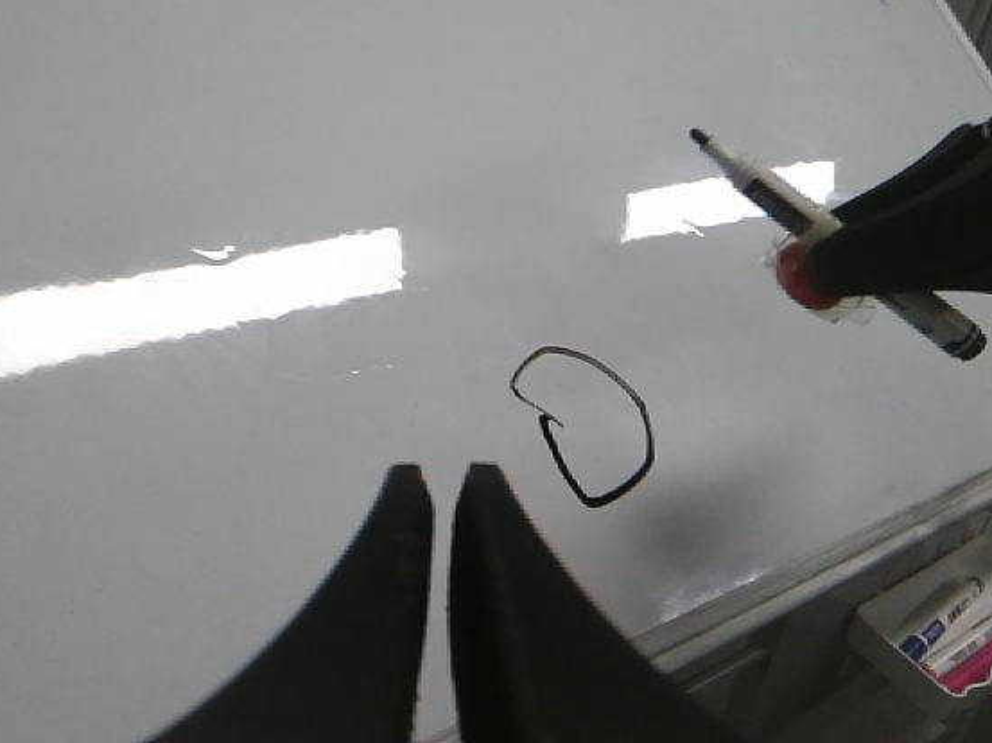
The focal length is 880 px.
axial distance tip to the marker at <922, 311> (mm): 214
fingertip-to-whiteboard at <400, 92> distance (mm): 387
TCP lateral offset to the marker at <922, 311> (mm; positive means left): -184
